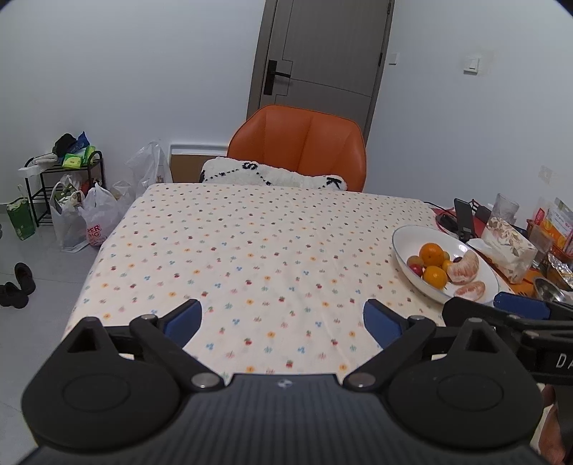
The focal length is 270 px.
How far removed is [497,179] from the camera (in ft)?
2.678

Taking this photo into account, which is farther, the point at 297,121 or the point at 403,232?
the point at 297,121

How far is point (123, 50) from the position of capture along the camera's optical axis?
112.8 centimetres

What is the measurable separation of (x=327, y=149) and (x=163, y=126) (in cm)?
120.2

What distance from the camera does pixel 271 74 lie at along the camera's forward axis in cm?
145.4

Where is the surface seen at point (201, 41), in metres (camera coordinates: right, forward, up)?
(-0.506, 1.248, 1.216)

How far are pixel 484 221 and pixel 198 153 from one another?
1.577 metres

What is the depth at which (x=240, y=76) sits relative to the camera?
4.709 feet

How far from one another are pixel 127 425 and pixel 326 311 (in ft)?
0.907

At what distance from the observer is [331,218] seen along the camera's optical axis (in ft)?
1.653

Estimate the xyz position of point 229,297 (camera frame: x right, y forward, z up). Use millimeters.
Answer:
(-62, 294, -66)

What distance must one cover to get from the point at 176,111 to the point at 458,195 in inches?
66.18

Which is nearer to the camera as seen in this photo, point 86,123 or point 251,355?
point 251,355

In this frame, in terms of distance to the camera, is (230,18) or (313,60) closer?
(230,18)

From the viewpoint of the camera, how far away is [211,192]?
1.710ft

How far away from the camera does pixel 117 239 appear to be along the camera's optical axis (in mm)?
340

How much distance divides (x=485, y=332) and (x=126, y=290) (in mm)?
322

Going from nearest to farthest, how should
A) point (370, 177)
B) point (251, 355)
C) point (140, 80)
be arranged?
point (251, 355) < point (140, 80) < point (370, 177)

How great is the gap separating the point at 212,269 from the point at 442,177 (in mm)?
1253

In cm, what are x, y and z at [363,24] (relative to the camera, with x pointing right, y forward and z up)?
(54.5, 132.9, 147.6)

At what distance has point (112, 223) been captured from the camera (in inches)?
50.47

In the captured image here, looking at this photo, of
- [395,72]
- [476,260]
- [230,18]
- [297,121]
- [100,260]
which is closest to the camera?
[100,260]

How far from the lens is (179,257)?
1.099 ft
